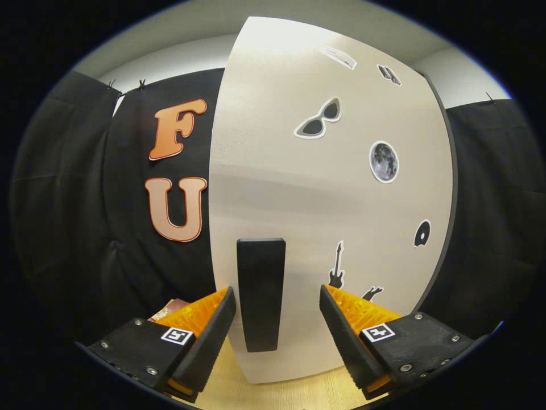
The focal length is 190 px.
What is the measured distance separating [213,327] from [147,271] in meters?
0.791

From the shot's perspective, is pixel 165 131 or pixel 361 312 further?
pixel 165 131

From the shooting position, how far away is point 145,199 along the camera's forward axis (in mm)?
618

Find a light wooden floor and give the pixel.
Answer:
(262, 393)

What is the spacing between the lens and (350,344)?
0.062 m

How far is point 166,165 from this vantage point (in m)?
0.608

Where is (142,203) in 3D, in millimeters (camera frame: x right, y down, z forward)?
(-525, -15, 619)

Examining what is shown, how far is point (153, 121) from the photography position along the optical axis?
612 mm

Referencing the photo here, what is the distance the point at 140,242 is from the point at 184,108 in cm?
66.2

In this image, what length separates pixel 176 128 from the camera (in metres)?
0.606

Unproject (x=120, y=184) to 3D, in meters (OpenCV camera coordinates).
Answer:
(-0.679, -0.112, 0.619)

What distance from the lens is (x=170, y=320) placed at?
0.261ft

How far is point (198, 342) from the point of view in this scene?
0.062 metres

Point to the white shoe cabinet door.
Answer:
(318, 205)

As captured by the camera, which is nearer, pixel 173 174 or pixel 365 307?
pixel 365 307

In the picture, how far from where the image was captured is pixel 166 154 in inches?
23.91

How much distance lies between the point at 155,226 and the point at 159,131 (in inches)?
17.27

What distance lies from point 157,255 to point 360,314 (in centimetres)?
76.1
